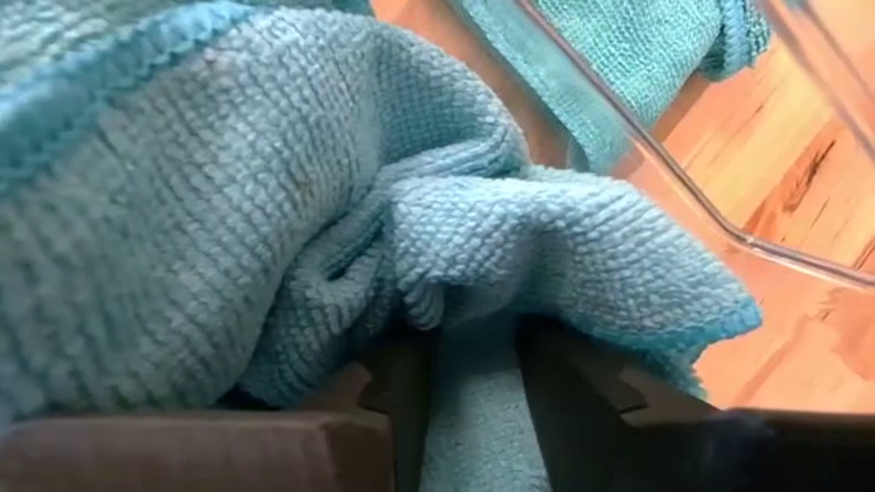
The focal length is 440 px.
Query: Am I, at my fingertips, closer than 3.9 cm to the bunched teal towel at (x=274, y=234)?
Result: nope
